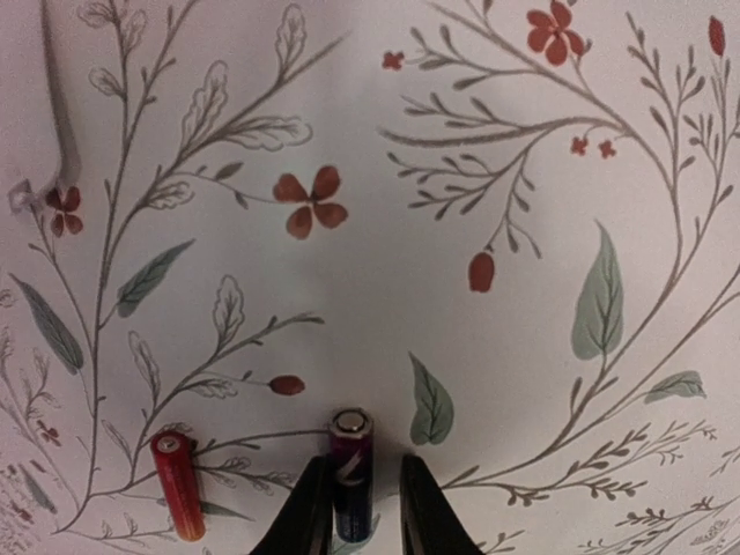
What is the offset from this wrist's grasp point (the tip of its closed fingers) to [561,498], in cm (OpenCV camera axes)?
(5.9, 1.7, 0.5)

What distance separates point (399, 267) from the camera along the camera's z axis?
0.076 metres

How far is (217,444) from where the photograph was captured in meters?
0.094

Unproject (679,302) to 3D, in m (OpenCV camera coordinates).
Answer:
(0.077, 0.007, 0.076)

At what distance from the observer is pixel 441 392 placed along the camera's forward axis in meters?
0.085

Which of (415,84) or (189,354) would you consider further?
(189,354)

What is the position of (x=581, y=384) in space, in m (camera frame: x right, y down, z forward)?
(0.052, 0.027, 0.083)

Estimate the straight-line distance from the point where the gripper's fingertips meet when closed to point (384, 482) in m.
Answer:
0.006

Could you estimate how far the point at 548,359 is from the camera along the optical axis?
0.081m

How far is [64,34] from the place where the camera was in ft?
0.202

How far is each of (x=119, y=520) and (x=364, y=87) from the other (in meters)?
0.173

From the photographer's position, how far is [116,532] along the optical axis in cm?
11.9

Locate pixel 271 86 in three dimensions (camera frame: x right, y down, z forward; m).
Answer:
(-0.018, -0.034, 0.066)

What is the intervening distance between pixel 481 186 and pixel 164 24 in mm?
72

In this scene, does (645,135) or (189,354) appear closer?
(645,135)

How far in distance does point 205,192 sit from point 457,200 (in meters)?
0.049

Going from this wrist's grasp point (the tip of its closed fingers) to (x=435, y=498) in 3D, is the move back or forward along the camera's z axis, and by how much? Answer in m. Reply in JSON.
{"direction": "back", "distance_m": 0.021}

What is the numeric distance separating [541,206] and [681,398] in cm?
7.6

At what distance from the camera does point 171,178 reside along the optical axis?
0.238 feet

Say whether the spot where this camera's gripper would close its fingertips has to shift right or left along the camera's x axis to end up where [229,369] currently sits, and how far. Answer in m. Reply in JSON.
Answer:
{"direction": "left", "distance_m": 0.032}

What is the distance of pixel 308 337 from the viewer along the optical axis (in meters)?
0.082

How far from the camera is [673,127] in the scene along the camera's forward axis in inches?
2.50

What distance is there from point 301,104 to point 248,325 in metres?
0.047

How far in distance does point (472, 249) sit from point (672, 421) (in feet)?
0.285
